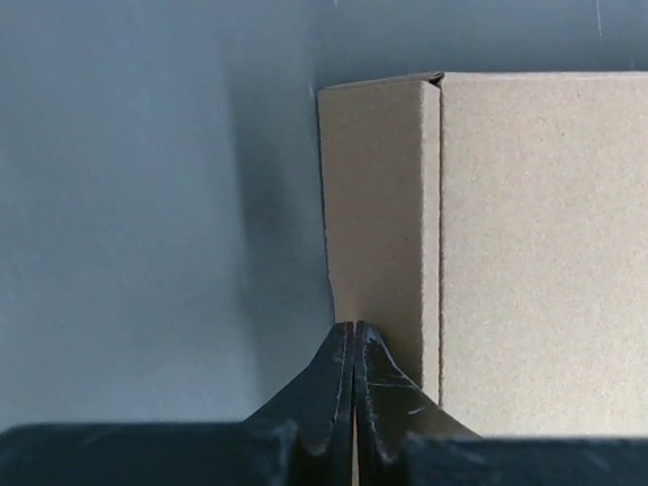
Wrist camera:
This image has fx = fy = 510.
> How far away does point (479, 400) sit from the point where this was shot in mm? Digits only.
134
> the camera and point (77, 321) less than 80 millimeters apart? Answer yes or no.
no
> Depth reading at point (160, 97) in mm? Digits only.
146
> Which is the more distant of point (270, 115) and point (372, 366)?
point (270, 115)
